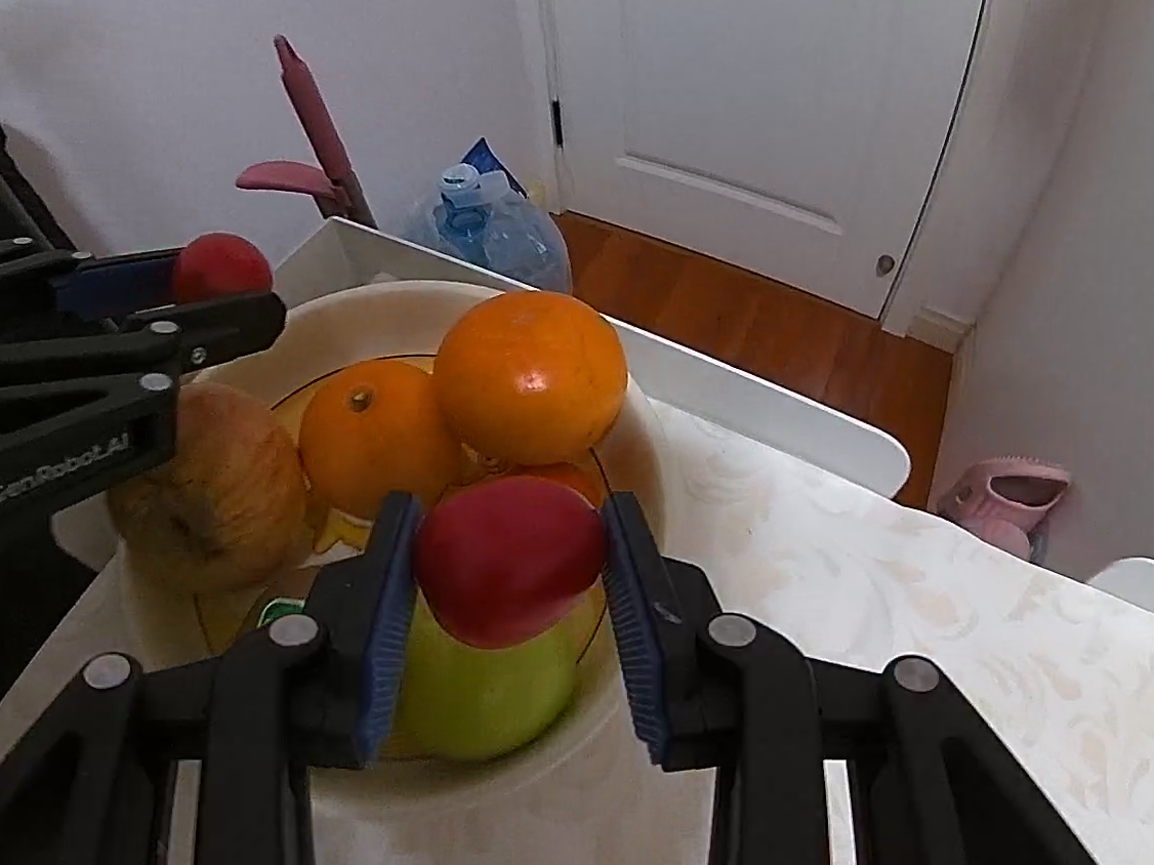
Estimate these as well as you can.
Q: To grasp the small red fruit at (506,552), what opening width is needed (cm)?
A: Approximately 3.4 cm.
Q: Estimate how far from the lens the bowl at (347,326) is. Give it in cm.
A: It's 25.4 cm away.
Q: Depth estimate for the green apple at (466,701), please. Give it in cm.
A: Approximately 14.0 cm.
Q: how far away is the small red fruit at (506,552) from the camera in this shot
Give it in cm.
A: The camera is 10.3 cm from the small red fruit at (506,552).
